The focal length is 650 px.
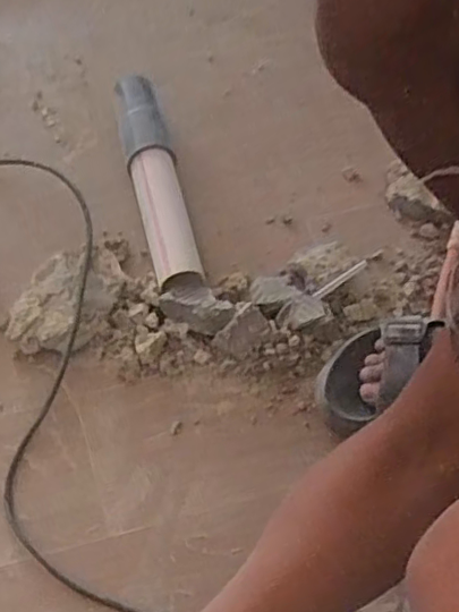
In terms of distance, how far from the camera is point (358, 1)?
34.4cm

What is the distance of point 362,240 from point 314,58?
11.18 inches

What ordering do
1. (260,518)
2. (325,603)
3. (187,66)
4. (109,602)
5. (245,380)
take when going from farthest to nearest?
(187,66) > (245,380) > (260,518) > (109,602) > (325,603)

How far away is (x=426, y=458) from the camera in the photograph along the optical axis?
37.4 centimetres

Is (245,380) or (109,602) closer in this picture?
(109,602)

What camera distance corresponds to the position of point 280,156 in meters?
0.83

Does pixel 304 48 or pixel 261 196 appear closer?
pixel 261 196

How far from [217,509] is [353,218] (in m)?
0.37

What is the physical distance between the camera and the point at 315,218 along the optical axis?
0.79 m

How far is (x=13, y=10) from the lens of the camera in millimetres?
954

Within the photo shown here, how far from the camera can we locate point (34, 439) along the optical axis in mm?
598

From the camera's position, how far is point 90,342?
0.65m

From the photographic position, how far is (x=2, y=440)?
603 millimetres

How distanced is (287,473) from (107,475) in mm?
171

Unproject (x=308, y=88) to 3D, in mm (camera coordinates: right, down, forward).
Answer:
(92, -253, 885)

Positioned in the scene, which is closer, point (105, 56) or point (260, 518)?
point (260, 518)

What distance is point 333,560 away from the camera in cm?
38.0

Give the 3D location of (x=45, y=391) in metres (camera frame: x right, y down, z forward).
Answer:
(-0.185, 0.088, 0.637)

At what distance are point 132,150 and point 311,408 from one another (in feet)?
1.12

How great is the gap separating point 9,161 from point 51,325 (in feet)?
0.80

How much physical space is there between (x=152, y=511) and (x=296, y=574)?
0.756 ft

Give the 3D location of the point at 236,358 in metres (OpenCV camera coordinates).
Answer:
(0.005, 0.057, 0.655)

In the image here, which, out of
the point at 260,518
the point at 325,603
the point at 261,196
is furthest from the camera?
the point at 261,196
